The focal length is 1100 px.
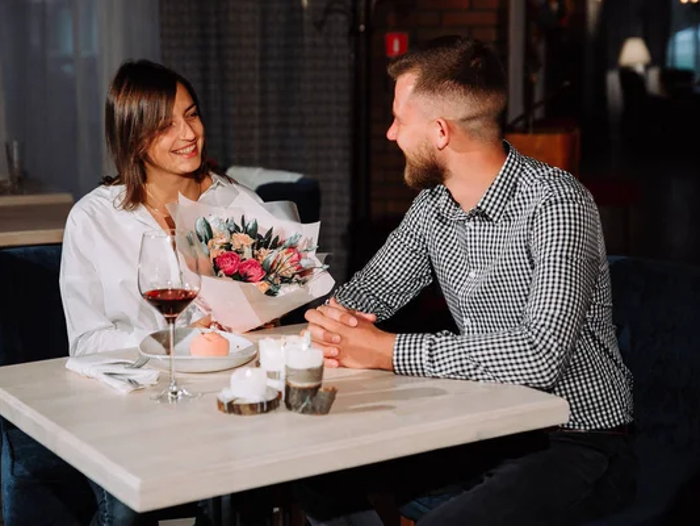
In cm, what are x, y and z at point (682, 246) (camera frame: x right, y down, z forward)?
(197, -10, 653)

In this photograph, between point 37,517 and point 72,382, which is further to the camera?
point 37,517

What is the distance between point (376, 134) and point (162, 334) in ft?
14.2

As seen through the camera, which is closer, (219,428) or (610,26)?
(219,428)

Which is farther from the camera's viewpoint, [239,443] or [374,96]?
[374,96]

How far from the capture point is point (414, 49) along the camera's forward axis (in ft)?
7.68

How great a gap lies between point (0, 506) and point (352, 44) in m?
3.56

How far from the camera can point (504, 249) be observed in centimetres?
227

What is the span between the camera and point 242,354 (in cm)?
212

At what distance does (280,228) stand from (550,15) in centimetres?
460

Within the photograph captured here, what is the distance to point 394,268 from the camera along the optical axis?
2615 millimetres

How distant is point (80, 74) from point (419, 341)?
4669mm

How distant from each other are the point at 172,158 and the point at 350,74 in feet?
12.0

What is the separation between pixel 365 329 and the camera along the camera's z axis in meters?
2.12

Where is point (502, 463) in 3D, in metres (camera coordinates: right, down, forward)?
(0.29, 0.39, 2.12)

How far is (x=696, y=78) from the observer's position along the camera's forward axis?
6325mm

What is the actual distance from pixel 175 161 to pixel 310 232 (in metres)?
0.70

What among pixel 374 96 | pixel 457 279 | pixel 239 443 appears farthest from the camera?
pixel 374 96

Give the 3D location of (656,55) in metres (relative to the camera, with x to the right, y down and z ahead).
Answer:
(1.77, -1.20, 6.36)

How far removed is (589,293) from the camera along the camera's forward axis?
2.12 meters

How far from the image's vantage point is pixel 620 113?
252 inches

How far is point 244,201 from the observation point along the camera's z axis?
7.90 ft

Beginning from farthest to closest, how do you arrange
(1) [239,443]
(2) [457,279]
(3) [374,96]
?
(3) [374,96], (2) [457,279], (1) [239,443]
